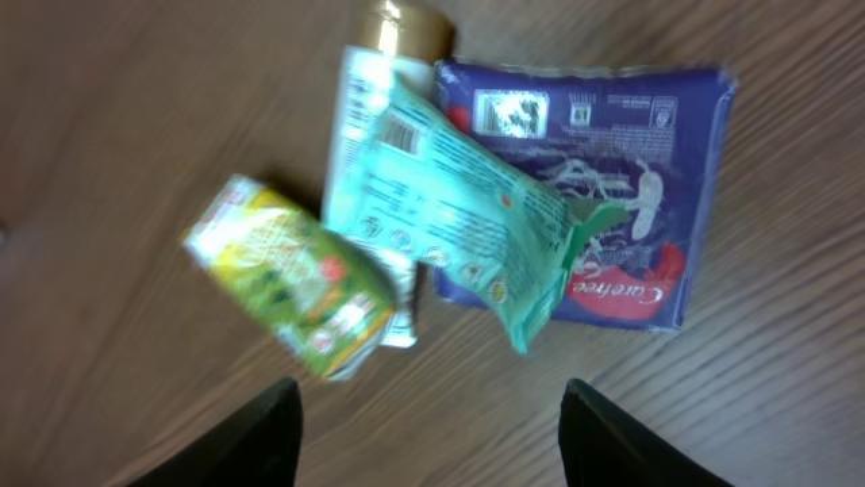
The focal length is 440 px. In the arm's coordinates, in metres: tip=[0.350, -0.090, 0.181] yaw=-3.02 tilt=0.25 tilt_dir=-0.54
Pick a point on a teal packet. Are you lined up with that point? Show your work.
Teal packet: pixel (437, 203)
Going straight down, the gripper lands at: (478, 253)
Offset right in the image ≈ -0.020 m
Offset up in the image ≈ 0.022 m
Image right, in the arm's axes = (cos(yaw), sin(yaw)) = (cos(-3.02), sin(-3.02)) = (-0.993, -0.121)
Image up, in the arm's axes = (-sin(yaw), cos(yaw)) = (0.121, -0.993)
Move = offset right * image right + offset up * image up = -0.020 * (-0.993, -0.121) + 0.022 * (0.121, -0.993) = (0.023, -0.019) m
New position = tip + move = (0.350, -0.090) + (0.023, -0.019) = (0.373, -0.109) m
Distance to move = sqrt(0.023^2 + (-0.019)^2) = 0.030 m
Lined up (within 0.02 m)? 0.030 >= 0.02, so no
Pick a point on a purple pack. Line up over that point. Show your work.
Purple pack: pixel (611, 134)
Going straight down, the gripper lands at: (478, 253)
Offset right in the image ≈ 0.055 m
Offset up in the image ≈ 0.053 m
Image right, in the arm's axes = (cos(yaw), sin(yaw)) = (cos(-3.02), sin(-3.02)) = (-0.993, -0.121)
Image up, in the arm's axes = (-sin(yaw), cos(yaw)) = (0.121, -0.993)
Move = offset right * image right + offset up * image up = 0.055 * (-0.993, -0.121) + 0.053 * (0.121, -0.993) = (-0.048, -0.059) m
New position = tip + move = (0.350, -0.090) + (-0.048, -0.059) = (0.302, -0.149) m
Distance to move = sqrt((-0.048)^2 + (-0.059)^2) = 0.076 m
Lined up to begin with (within 0.02 m)? 0.076 >= 0.02, so no
